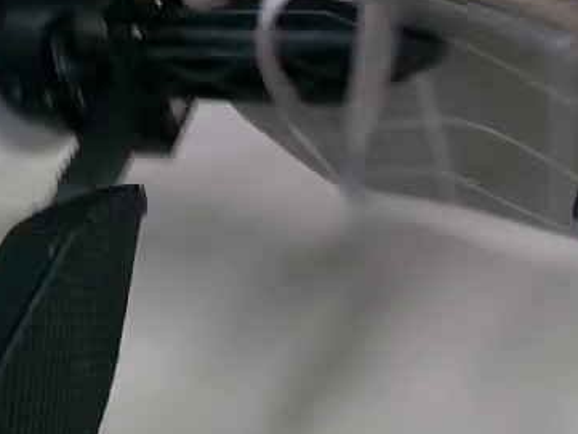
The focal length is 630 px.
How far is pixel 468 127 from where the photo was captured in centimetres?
15.7

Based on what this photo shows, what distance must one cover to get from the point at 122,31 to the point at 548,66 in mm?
95

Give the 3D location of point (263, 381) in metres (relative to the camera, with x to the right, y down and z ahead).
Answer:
(-0.008, 0.054, 0.216)

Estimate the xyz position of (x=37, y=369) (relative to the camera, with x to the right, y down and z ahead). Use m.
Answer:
(-0.025, 0.015, 0.066)

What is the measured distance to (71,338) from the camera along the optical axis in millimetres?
73

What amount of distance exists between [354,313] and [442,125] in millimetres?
93

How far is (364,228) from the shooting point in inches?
9.69

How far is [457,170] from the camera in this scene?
0.574ft

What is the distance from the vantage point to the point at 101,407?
0.08 metres

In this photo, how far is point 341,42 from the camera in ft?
0.44

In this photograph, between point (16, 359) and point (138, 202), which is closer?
point (16, 359)

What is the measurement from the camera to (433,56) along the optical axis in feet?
0.45

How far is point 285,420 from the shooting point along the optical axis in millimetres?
208

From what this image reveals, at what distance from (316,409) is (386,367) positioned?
28mm

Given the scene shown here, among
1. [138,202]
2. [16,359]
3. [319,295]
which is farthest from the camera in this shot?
[319,295]

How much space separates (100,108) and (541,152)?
10.9 centimetres

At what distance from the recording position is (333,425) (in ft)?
0.68

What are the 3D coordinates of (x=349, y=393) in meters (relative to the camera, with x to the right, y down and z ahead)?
(0.020, 0.057, 0.214)

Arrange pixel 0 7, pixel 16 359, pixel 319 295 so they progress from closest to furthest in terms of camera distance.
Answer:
pixel 16 359
pixel 0 7
pixel 319 295

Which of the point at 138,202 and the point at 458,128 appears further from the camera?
the point at 458,128

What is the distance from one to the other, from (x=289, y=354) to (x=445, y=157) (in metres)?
0.09

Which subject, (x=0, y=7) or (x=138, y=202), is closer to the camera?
(x=138, y=202)
